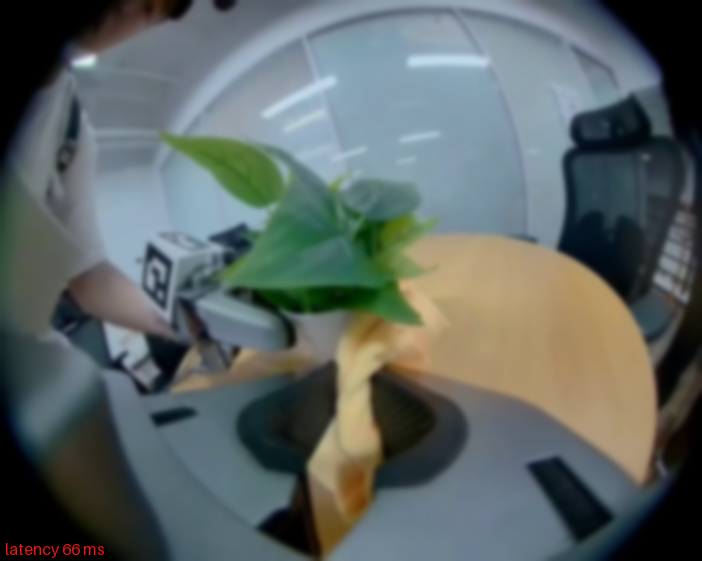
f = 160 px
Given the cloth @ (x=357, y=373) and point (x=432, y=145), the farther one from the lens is point (x=432, y=145).
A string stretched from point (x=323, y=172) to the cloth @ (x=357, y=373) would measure 1.10 m.
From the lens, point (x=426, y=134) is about 0.71 m away.
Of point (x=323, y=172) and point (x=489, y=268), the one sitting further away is point (x=323, y=172).
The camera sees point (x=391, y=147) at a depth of 0.78 m.
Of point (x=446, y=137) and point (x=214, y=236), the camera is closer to point (x=446, y=137).
